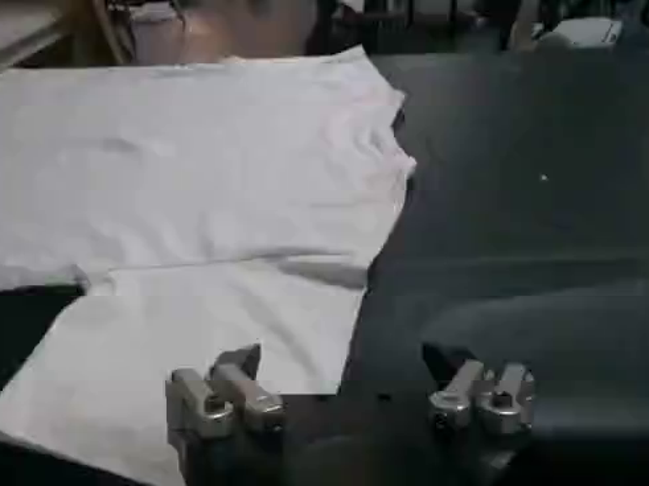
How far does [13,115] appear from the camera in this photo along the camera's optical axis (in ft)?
1.83

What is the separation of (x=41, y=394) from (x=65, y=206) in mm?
203

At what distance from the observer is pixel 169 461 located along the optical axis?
8.06 inches

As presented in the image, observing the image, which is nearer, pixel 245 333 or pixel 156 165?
pixel 245 333

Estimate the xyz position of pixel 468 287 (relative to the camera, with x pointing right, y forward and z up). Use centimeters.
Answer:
(9.7, 29.1, -3.0)

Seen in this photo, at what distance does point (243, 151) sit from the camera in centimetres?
45.0

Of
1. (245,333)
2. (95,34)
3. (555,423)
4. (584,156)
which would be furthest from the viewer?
(95,34)

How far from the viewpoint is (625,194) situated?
1.206 feet

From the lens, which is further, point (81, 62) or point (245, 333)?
point (81, 62)

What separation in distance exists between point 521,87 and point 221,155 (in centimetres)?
39.7

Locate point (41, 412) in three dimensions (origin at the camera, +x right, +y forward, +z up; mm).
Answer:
(-152, 228, -91)

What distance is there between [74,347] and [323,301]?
0.508 feet

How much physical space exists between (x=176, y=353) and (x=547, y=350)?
8.56 inches

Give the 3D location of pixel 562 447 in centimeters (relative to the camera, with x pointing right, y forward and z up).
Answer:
(11.5, 20.5, -9.8)

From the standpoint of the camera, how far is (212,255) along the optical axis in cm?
32.0

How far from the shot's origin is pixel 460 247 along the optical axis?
0.32m

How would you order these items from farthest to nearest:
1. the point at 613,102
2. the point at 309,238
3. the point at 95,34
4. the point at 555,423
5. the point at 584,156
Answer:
1. the point at 95,34
2. the point at 613,102
3. the point at 584,156
4. the point at 309,238
5. the point at 555,423

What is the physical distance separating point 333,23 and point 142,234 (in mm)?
1436

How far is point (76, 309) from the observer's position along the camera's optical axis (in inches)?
11.11

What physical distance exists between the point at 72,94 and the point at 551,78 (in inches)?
26.25

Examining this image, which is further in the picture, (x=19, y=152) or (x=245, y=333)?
(x=19, y=152)

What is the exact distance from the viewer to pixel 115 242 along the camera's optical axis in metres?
0.34

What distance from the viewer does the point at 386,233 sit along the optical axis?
0.33 m
